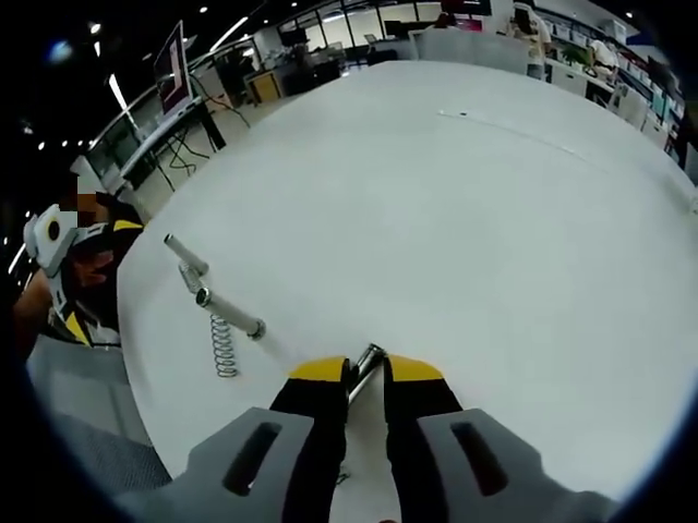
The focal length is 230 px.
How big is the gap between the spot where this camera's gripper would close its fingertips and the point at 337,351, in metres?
0.019

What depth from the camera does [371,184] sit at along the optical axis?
0.216 m

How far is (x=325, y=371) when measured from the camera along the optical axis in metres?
0.090

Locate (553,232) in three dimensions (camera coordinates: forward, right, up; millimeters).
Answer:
(137, 160, 22)

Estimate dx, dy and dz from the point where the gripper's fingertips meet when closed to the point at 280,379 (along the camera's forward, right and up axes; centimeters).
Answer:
(0.4, -5.3, -1.6)

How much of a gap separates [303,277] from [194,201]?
313 mm

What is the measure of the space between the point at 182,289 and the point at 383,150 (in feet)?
0.921

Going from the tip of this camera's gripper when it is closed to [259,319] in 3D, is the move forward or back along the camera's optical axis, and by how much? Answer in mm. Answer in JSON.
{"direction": "forward", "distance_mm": 32}

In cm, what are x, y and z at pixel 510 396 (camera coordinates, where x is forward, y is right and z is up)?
(9.0, 8.5, -7.6)

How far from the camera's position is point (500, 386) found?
0.315ft

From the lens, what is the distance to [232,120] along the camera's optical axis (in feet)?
10.196

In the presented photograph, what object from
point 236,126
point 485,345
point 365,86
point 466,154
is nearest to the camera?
point 485,345

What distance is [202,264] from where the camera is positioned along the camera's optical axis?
0.673 ft

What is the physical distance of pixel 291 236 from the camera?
0.658 ft

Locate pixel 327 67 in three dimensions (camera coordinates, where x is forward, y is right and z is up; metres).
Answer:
(3.286, -0.571, 3.730)

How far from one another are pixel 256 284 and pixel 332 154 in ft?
0.620

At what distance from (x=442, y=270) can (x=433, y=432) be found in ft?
0.368

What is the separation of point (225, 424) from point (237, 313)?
0.087m

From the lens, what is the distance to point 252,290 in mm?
177

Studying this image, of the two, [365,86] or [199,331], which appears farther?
[365,86]

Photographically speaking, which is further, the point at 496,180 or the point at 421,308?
the point at 496,180

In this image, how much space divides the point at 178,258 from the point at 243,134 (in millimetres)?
396

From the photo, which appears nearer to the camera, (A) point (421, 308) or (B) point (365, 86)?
(A) point (421, 308)

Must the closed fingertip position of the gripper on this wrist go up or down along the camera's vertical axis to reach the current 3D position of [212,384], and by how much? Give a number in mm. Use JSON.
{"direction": "down", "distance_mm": 35}

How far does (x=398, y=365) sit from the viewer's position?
0.317ft

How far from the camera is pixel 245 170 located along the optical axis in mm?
322

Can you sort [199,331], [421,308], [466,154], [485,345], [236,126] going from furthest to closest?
[236,126], [466,154], [199,331], [421,308], [485,345]
